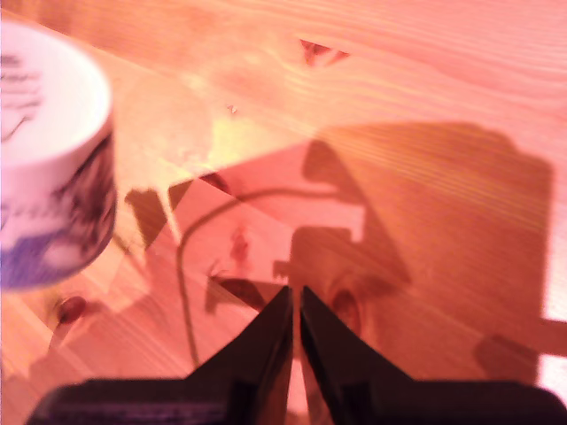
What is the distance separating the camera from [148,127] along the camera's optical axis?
259 mm

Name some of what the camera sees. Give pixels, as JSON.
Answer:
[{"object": "cup", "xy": [50, 150]}]

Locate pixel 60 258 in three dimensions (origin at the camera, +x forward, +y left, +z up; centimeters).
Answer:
(15.8, 8.9, -1.8)

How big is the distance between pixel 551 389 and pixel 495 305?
35mm

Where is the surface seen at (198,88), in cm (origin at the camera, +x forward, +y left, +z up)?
(24.4, 5.5, 7.5)

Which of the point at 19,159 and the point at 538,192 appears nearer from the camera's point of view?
the point at 19,159

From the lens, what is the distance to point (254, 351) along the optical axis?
0.290 ft

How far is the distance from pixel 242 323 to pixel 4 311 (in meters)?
0.208

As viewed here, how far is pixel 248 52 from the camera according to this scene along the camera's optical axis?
230mm

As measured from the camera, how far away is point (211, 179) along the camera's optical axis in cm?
23.4

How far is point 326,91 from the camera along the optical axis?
0.207 meters

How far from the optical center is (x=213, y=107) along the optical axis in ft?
0.779

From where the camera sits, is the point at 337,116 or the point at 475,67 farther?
the point at 337,116

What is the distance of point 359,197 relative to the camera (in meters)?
0.193

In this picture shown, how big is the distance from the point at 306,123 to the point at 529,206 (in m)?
0.108

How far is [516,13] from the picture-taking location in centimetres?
17.2

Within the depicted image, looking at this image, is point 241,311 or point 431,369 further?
point 241,311

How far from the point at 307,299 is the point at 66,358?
0.228 metres
